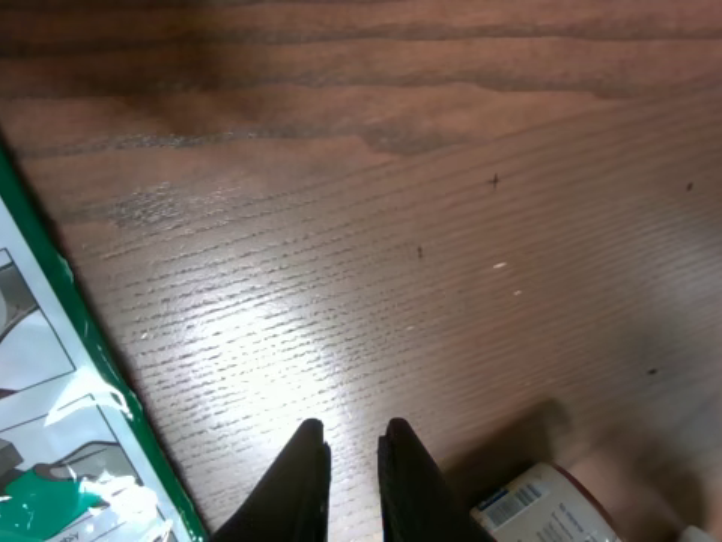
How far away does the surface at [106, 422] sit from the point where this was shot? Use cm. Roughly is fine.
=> 15 centimetres
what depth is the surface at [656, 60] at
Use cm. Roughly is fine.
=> 19 centimetres
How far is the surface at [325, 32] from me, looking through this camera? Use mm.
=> 141 millimetres
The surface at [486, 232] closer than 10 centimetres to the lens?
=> no
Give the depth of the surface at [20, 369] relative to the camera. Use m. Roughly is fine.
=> 0.13 metres
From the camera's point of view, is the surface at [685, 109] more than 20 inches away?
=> no
